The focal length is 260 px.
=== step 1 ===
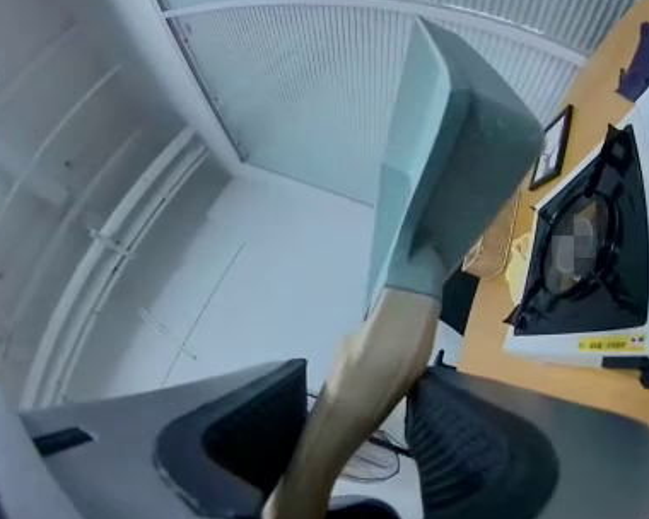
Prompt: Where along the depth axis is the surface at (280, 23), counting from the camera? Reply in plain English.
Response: I'd estimate 708mm.

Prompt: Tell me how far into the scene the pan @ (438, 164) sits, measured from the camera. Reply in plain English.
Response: Roughly 65mm.

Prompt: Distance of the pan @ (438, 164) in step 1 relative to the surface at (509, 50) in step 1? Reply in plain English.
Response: 763mm or so.

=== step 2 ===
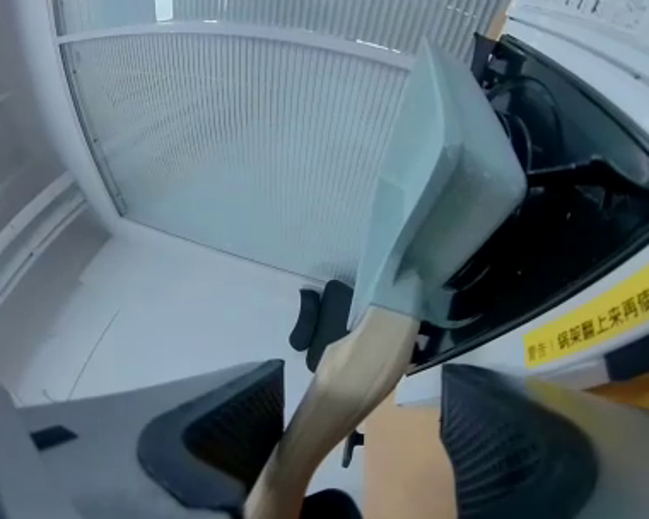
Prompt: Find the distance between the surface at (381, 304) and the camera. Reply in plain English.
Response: About 87mm.

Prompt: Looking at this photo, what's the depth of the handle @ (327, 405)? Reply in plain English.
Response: Approximately 83mm.

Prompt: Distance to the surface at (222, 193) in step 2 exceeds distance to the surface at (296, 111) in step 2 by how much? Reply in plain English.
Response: Estimated 386mm.

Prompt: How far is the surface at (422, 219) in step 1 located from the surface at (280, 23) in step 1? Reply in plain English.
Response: About 1069mm, straight-line.

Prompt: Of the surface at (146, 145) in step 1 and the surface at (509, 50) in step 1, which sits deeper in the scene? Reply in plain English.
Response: The surface at (146, 145) in step 1 lies farther out.

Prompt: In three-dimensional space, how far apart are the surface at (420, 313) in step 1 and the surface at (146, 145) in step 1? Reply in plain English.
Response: Somewhere around 2772mm.

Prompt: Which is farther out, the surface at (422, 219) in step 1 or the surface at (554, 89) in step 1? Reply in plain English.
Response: I'd go with the surface at (554, 89) in step 1.

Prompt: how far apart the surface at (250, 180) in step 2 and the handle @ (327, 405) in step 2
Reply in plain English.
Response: Looks like 1041mm.

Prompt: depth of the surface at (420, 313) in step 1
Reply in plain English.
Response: Its depth is about 84mm.

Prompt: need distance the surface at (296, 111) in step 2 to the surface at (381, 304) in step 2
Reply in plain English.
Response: 809mm

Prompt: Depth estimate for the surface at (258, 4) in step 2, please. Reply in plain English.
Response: 496mm.

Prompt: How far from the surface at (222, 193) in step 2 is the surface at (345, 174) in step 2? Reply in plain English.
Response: Somewhere around 594mm.

